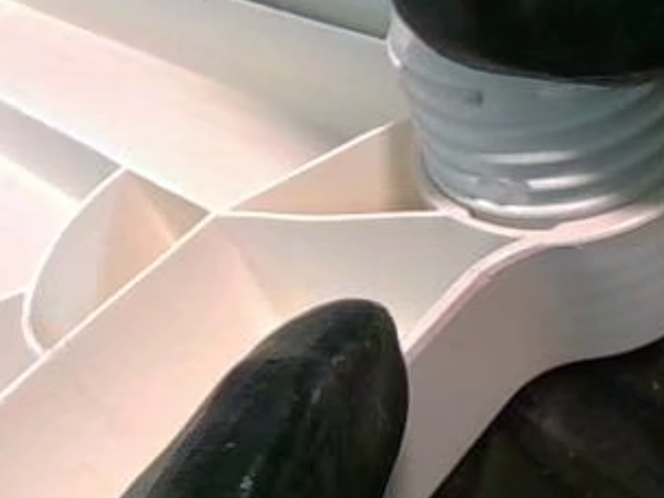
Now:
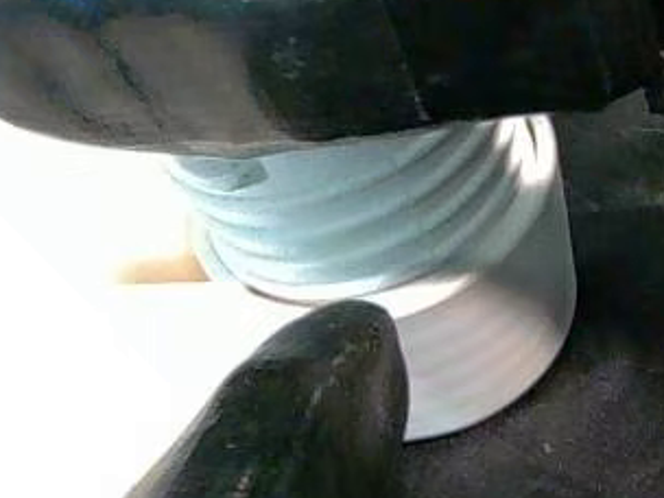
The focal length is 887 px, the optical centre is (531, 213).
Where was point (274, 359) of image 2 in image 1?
on the gripper
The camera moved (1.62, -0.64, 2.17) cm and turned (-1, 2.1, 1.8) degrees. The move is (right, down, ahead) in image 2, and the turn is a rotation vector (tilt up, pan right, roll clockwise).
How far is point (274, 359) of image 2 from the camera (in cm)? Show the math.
Match in image 1: it moves with the camera, so can't triangulate
Depth ≈ 8.0 cm
